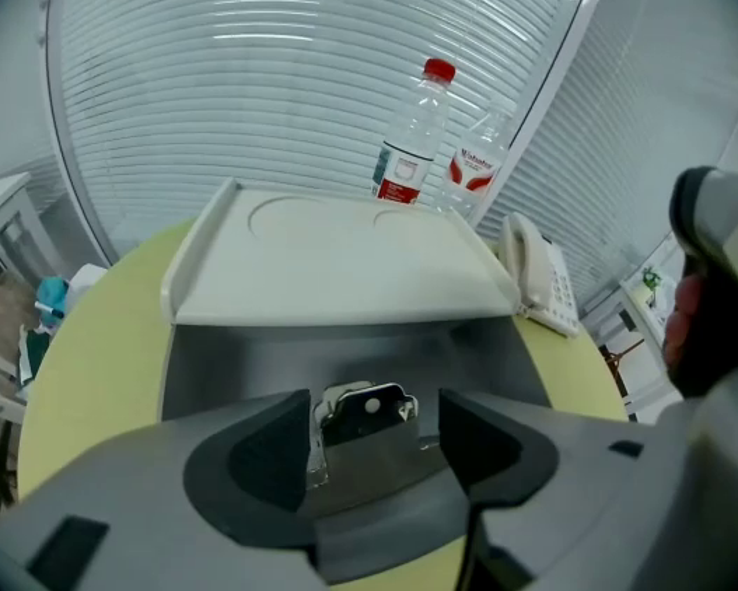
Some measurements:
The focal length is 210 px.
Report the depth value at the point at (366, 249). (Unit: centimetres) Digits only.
15.9
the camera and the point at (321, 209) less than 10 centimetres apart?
No
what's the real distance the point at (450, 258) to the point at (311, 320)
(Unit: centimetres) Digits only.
13.4
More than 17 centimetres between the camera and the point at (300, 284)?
No
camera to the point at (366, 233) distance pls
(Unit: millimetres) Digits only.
172
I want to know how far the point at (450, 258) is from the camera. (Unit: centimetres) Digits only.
18.2
